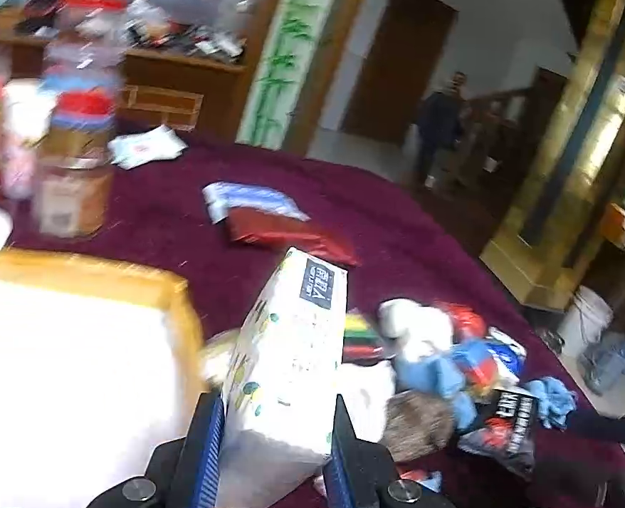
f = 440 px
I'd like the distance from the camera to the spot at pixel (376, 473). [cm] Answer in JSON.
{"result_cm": 8.7}

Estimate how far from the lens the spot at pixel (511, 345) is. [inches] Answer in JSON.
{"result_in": 17.9}

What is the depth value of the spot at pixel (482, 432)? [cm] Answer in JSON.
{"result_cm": 31.7}

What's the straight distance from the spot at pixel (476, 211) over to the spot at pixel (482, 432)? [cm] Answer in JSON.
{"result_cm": 311.1}

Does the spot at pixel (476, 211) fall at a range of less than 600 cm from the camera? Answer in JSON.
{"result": true}

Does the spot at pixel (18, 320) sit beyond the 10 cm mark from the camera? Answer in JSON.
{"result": true}

